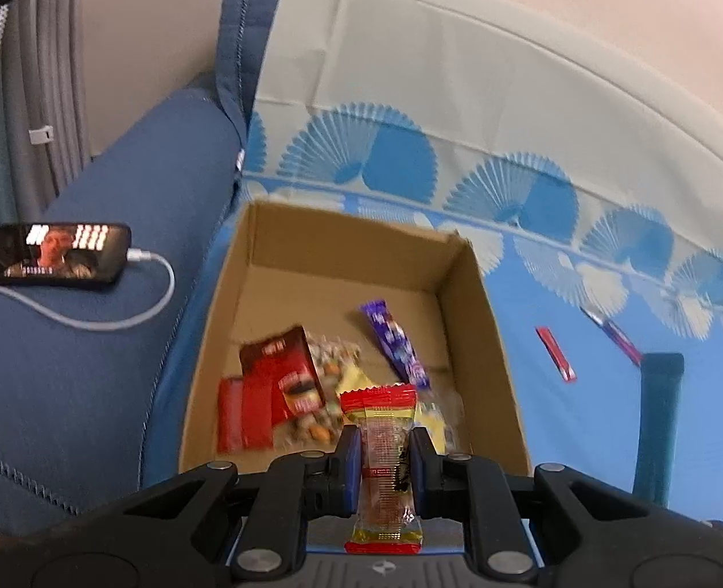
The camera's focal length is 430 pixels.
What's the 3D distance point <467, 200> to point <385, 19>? 355 millimeters.
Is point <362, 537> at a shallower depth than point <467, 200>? Yes.
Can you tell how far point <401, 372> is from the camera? 478 millimeters.
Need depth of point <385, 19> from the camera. 580 millimeters.
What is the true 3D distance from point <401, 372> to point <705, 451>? 564 millimeters.
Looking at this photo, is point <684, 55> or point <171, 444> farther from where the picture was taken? Point <684, 55>.
